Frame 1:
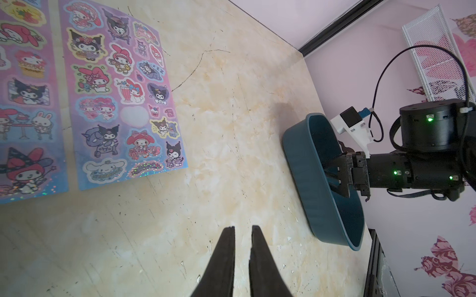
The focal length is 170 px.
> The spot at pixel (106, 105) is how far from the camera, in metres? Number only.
0.147
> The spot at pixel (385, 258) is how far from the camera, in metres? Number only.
0.609
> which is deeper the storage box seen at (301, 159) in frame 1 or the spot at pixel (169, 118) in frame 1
storage box seen at (301, 159) in frame 1
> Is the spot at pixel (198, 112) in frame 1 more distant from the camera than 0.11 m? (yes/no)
Yes
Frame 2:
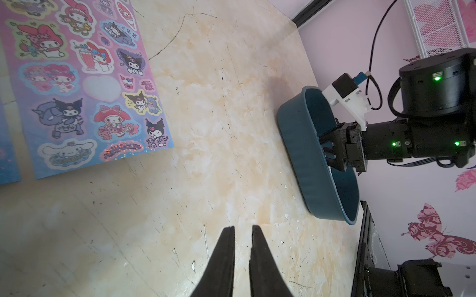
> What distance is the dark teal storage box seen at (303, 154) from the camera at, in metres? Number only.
0.293
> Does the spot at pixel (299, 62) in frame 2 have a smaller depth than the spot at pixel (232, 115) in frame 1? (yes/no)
No
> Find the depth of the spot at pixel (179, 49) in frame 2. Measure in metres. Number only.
0.200
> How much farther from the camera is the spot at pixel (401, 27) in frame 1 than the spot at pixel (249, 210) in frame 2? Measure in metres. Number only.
0.314
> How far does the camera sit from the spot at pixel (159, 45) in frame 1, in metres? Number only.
0.206
